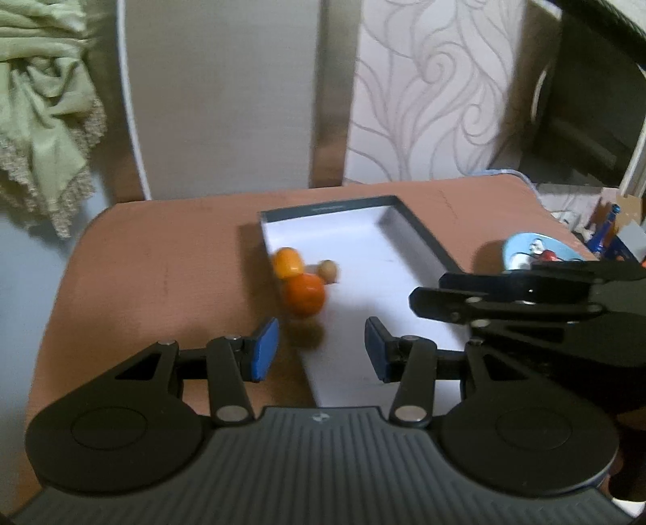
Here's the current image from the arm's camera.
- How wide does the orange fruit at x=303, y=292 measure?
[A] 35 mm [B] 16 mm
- [A] 35 mm
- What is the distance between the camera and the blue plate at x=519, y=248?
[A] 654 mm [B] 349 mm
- [B] 349 mm
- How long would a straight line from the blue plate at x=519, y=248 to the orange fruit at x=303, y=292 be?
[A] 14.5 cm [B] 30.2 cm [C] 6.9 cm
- [B] 30.2 cm
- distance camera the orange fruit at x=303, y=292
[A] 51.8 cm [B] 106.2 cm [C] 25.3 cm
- [C] 25.3 cm
